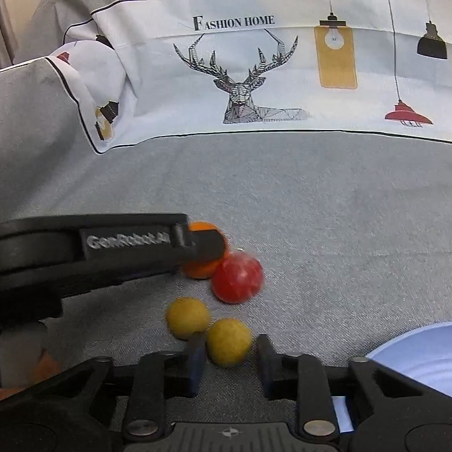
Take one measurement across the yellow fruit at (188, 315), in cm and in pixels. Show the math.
Actual size ≈ 2.6 cm
Edges: (168, 326), (206, 307)
Apparent size = √((206 - 168)² + (326 - 307)²) = 42 px
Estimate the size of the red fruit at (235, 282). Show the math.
Actual size ≈ 3.4 cm
Edges: (222, 301), (254, 258)
Apparent size = √((254 - 222)² + (301 - 258)²) = 54 px
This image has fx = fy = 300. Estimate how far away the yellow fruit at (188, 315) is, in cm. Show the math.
Depth = focal length × actual size / apparent size = 300 × 2.6 / 42 = 18.6 cm
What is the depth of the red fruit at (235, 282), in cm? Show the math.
Depth = focal length × actual size / apparent size = 300 × 3.4 / 54 = 18.9 cm
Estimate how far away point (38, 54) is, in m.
0.425
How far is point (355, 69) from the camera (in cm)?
36.8
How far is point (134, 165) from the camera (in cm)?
33.6
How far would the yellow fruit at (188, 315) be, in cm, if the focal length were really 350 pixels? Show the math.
Depth = focal length × actual size / apparent size = 350 × 2.6 / 42 = 21.7 cm
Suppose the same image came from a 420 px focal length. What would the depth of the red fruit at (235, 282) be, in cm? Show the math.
Depth = focal length × actual size / apparent size = 420 × 3.4 / 54 = 26.4 cm
